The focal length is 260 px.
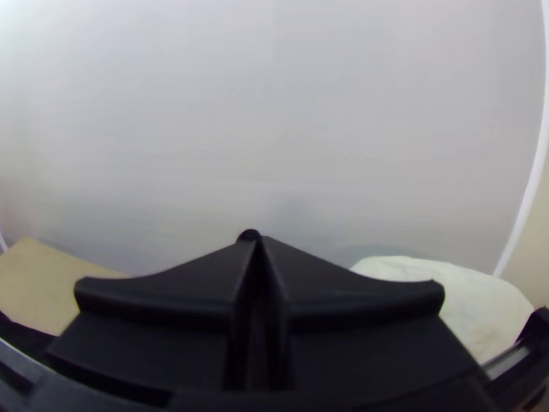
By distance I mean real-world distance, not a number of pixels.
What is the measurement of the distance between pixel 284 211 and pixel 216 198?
0.14 meters

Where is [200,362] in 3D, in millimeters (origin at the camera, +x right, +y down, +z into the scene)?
(-11, 24, 33)

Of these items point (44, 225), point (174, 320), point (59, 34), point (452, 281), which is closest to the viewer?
point (174, 320)

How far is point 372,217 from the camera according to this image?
0.50m

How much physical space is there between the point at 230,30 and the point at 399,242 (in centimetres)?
52.5

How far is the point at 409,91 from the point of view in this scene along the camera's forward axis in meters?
0.38

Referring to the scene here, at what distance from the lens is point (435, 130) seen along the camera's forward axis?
15.99 inches

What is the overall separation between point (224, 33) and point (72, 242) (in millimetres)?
718

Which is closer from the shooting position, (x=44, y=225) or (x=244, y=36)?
(x=244, y=36)

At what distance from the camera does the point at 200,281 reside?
0.174 feet

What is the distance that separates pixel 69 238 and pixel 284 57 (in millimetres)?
765

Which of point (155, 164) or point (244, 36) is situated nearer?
point (244, 36)

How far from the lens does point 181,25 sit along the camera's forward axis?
342 millimetres

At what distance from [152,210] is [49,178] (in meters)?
0.36

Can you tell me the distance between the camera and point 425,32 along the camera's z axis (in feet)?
1.05

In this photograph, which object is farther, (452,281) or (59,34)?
(59,34)

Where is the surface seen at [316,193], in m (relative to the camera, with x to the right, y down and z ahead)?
(0.077, -0.023, 0.481)

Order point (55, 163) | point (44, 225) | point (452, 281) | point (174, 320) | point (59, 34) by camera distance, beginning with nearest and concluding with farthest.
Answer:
1. point (174, 320)
2. point (452, 281)
3. point (59, 34)
4. point (55, 163)
5. point (44, 225)

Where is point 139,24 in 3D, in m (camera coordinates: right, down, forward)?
(-0.240, -0.318, 0.338)

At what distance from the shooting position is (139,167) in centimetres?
48.3

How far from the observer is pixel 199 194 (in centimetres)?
50.0

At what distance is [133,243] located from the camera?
0.58 metres

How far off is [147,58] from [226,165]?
0.25 meters
